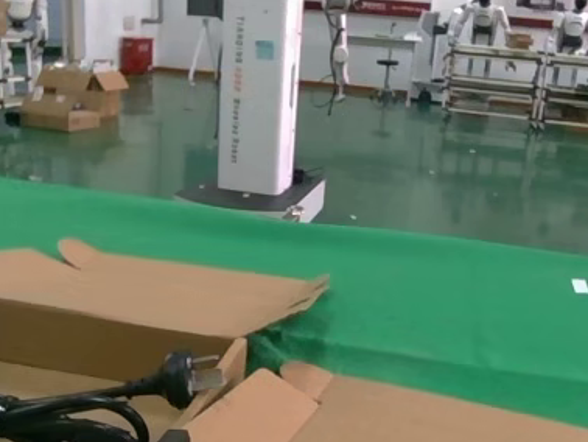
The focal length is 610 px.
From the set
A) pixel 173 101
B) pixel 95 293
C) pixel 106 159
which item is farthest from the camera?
pixel 173 101

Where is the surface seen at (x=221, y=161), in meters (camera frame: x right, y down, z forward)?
(-0.308, -0.262, 2.686)

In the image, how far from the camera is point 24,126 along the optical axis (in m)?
4.919

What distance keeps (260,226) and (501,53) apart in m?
5.499

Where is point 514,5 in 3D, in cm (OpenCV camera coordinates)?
(228.5, -224.3, 604.0)

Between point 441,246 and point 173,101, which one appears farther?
point 173,101

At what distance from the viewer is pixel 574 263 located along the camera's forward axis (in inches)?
28.88

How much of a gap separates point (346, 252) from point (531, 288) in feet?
0.727

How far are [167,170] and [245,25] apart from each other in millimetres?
1672

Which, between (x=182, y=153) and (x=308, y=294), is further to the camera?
(x=182, y=153)

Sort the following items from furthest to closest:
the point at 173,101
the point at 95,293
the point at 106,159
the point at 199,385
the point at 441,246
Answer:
the point at 173,101 → the point at 106,159 → the point at 441,246 → the point at 95,293 → the point at 199,385

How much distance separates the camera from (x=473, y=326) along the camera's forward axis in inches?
23.03

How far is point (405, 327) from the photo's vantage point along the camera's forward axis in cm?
58.1

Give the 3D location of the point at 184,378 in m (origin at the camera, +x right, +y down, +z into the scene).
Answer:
(-0.070, 0.102, 0.407)

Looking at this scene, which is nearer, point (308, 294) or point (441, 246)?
point (308, 294)

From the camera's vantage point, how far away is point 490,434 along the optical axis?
42.5 cm

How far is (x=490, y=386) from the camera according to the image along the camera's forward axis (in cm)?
49.0

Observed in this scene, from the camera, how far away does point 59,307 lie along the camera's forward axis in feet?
1.626

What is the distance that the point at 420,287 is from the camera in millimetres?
664

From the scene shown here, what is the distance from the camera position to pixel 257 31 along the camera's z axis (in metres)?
2.496

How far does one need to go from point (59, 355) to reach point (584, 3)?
21.533 feet

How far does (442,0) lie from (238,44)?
14.335 feet

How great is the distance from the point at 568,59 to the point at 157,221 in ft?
18.259
